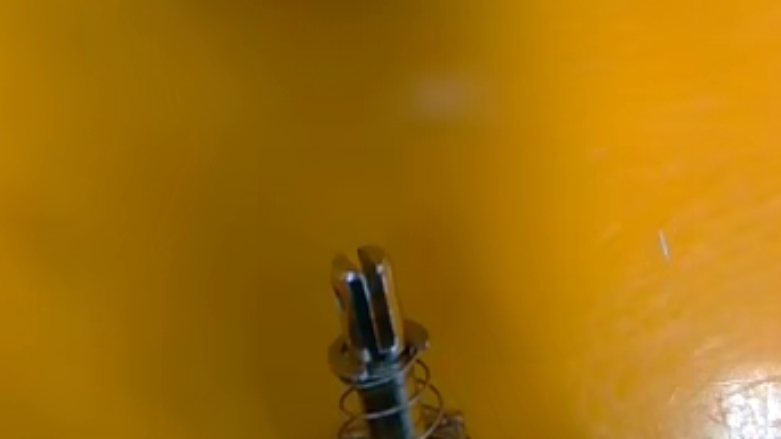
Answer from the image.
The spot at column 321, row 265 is 0 cm above the table.
